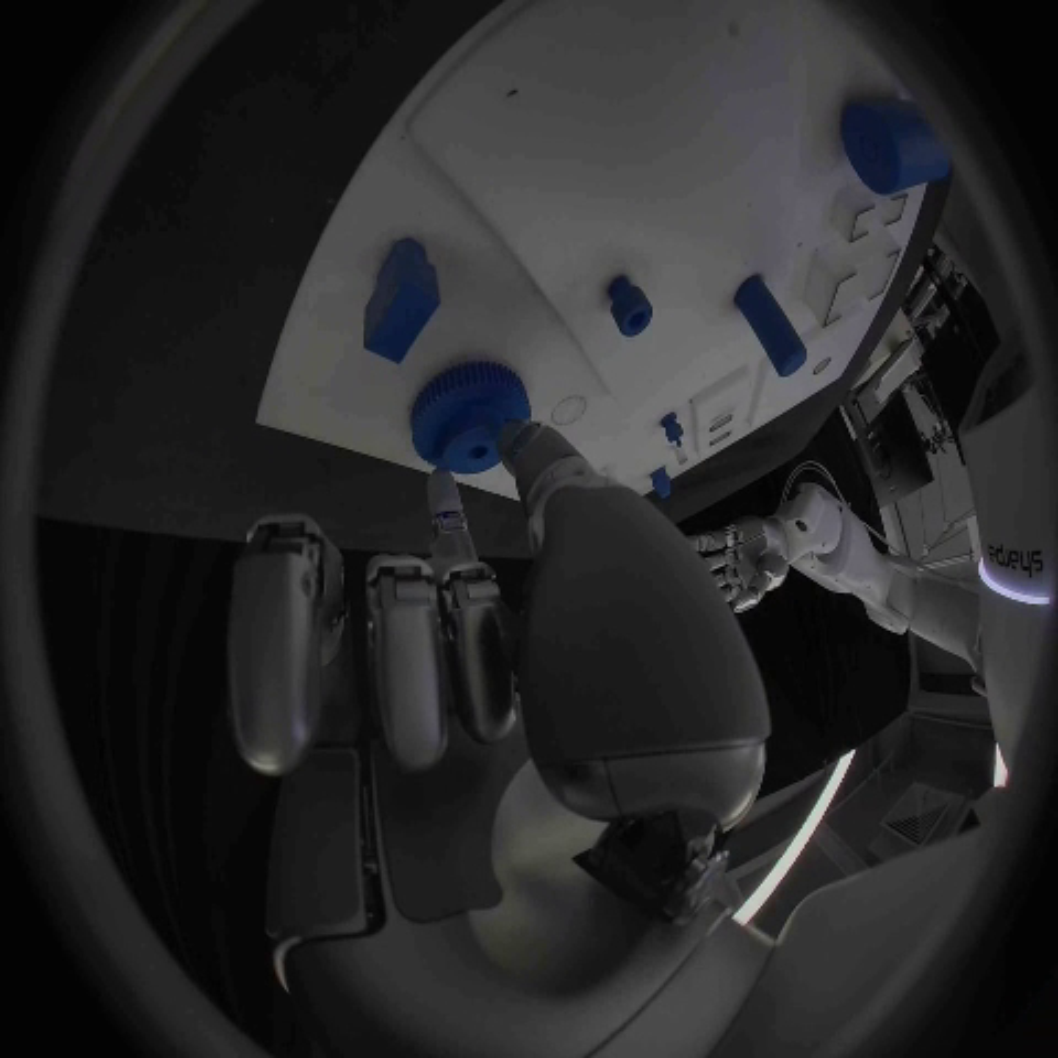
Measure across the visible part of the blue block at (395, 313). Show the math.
True size ≈ 2.6 cm
Opposite edges: (376, 353), (424, 257)
Size in the image = √((424 − 376)² + (353 − 257)²) = 107 px
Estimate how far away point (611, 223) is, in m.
0.069
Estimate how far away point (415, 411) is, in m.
0.125
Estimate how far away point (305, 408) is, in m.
0.107
